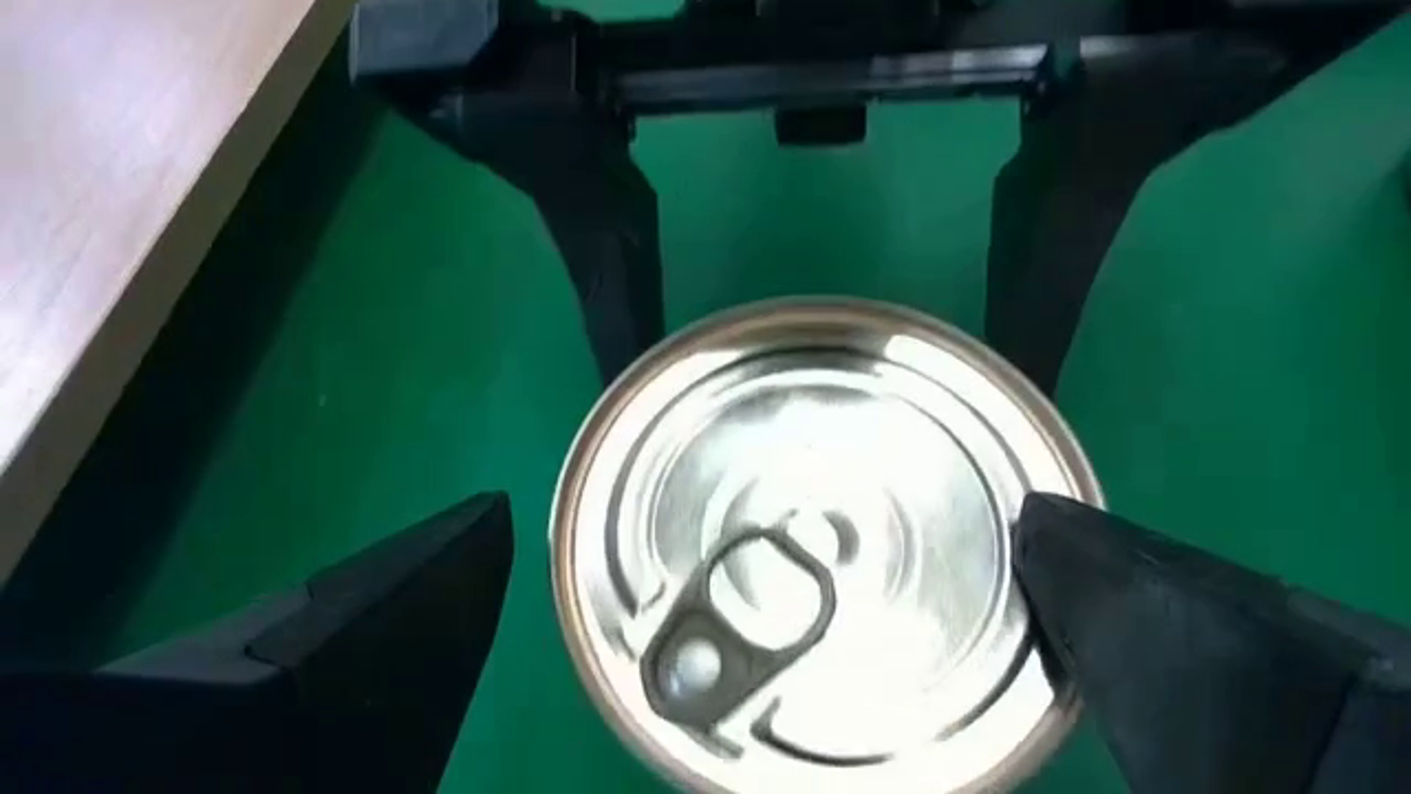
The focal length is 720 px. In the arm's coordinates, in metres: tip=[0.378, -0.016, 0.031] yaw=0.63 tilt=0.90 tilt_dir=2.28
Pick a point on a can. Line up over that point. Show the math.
Can: at (821, 554)
Where the gripper would land: (777, 536)
Error right in the image ≈ 0.007 m
Error up in the image ≈ -0.003 m
Image right, in the arm's axes = (cos(yaw), sin(yaw)) = (cos(0.63), sin(0.63)) = (0.808, 0.589)
Image up, in the arm's axes = (-sin(yaw), cos(yaw)) = (-0.589, 0.808)
Move = error right × image right + error up × image up = 0.007 × (0.808, 0.589) + (-0.003) × (-0.589, 0.808) = (0.007, 0.002) m
New position = tip + move = (0.378, -0.016) + (0.007, 0.002) = (0.385, -0.014) m
Distance to move = √(0.007² + 0.002²) = 0.007 m
Lined up to begin with (within 0.02 m)? 0.007 < 0.02, so yes
